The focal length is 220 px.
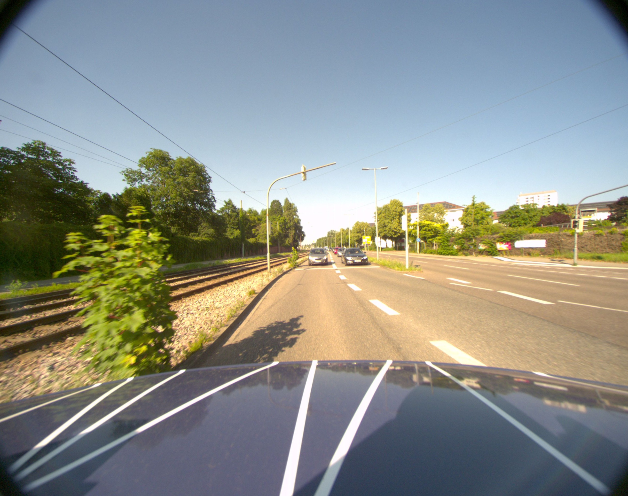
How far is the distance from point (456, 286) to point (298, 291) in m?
6.04

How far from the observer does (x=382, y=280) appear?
10.5m

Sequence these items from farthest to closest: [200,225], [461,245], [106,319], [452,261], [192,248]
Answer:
[200,225] → [461,245] → [192,248] → [452,261] → [106,319]

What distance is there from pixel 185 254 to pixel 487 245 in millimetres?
33663

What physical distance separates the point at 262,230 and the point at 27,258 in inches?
2075

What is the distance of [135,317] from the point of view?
6.13 ft

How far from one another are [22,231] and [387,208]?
224 ft

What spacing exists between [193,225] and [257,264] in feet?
41.3

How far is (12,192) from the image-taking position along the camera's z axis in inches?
482

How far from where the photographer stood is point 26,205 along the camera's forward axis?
44.3 feet

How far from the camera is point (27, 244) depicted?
11273 millimetres

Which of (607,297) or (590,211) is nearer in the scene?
(607,297)

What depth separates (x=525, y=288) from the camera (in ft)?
25.7

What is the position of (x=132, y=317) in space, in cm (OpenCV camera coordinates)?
(-155, 56, 187)

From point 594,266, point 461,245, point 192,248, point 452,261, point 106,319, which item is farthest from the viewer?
point 461,245

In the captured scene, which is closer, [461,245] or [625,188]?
[625,188]

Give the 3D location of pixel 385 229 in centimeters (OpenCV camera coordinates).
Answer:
(2082, -609, 6574)

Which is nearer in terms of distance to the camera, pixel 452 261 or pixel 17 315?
pixel 17 315

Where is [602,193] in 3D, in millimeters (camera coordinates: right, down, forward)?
(17649, -3485, 13534)

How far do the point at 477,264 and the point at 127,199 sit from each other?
1121 inches

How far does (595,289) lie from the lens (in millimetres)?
7589

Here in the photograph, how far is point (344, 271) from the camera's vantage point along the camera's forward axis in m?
15.1

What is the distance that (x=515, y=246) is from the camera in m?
23.0
